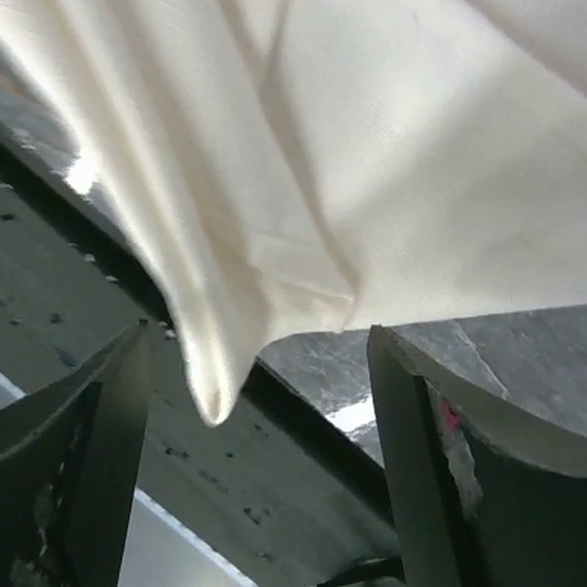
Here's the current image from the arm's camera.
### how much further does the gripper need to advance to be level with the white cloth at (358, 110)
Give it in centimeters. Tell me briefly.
The approach depth from the fingertips to the white cloth at (358, 110) is about 5.1 centimetres.

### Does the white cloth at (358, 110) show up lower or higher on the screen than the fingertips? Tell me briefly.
In the picture, the white cloth at (358, 110) appears higher than the fingertips.

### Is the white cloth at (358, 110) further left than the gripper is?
No

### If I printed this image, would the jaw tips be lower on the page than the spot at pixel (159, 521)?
No.

